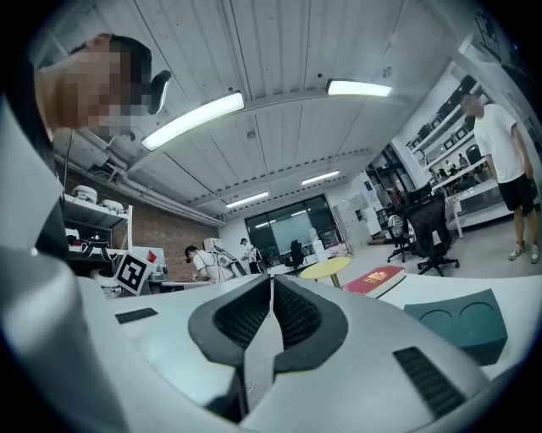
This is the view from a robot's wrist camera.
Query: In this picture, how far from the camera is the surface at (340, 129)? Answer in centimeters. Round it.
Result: 229 centimeters, roughly.
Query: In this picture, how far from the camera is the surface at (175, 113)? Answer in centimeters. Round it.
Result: 114 centimeters, roughly.
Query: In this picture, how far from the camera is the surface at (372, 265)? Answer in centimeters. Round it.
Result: 229 centimeters, roughly.
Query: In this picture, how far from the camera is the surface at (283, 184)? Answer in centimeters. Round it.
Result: 412 centimeters, roughly.
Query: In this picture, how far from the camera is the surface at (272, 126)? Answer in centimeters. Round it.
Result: 190 centimeters, roughly.
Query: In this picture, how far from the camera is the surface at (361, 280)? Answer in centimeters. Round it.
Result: 53 centimeters, roughly.
